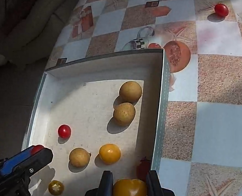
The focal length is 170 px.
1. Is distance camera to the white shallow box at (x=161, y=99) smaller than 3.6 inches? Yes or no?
no
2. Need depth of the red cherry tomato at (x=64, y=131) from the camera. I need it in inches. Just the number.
9
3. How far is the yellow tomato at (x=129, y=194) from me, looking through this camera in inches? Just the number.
4
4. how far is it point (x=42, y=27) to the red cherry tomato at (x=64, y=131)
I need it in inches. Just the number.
38
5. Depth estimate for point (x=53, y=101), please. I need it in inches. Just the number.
11
